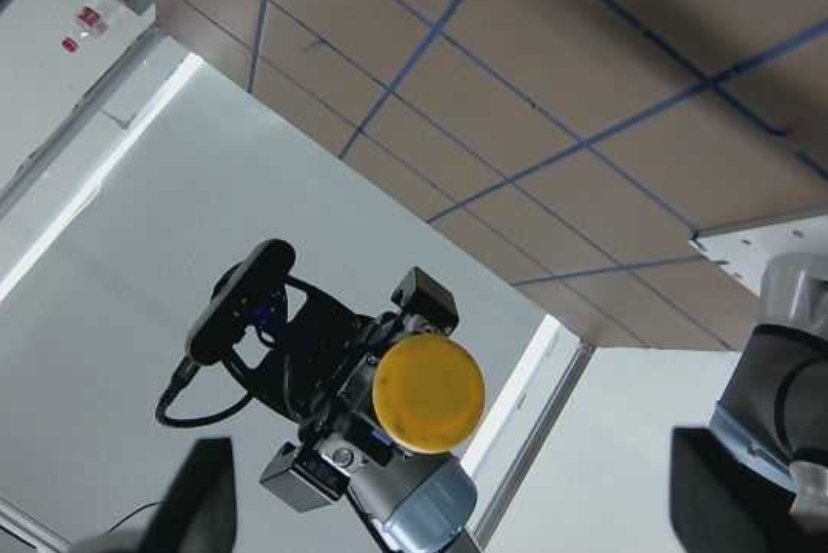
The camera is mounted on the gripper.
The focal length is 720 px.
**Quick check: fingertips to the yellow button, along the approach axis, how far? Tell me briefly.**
9.5 centimeters.

